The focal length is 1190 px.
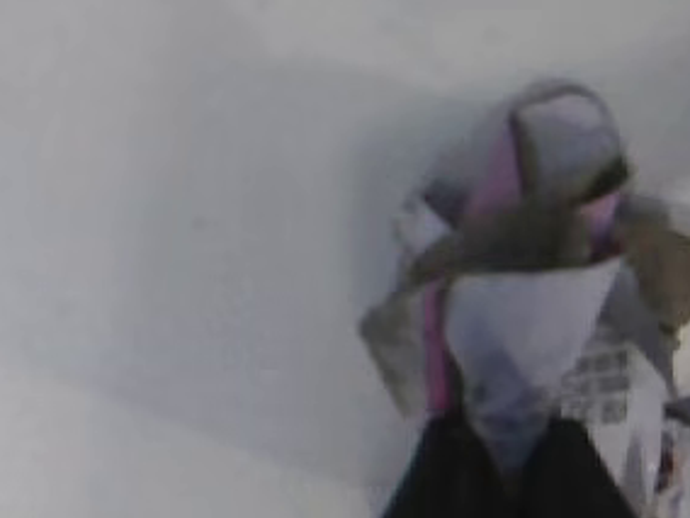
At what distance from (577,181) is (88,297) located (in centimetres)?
4.9

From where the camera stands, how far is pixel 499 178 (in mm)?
112

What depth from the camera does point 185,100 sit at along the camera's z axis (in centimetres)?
11.3

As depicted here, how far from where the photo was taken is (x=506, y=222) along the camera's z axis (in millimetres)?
112

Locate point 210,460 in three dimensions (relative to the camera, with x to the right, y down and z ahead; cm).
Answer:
(-1.4, 2.1, 13.0)

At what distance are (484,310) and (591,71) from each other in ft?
0.080

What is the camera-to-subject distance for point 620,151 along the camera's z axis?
11.1 cm

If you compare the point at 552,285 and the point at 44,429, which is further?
the point at 44,429

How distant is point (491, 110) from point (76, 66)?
3.8 cm

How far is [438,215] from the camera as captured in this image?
0.375ft

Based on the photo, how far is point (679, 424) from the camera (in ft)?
0.403

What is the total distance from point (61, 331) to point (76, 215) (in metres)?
0.013

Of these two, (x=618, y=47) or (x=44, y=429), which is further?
(x=44, y=429)

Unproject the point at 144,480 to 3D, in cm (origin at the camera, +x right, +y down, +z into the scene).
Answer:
(-2.1, 2.3, 13.2)

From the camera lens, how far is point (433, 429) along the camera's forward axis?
114 millimetres

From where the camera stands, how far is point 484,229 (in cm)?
11.2

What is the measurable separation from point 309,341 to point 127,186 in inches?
0.93

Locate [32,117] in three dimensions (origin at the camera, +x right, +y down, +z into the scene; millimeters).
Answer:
(-28, -13, 115)

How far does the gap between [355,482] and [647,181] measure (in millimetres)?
45

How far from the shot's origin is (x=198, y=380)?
126mm
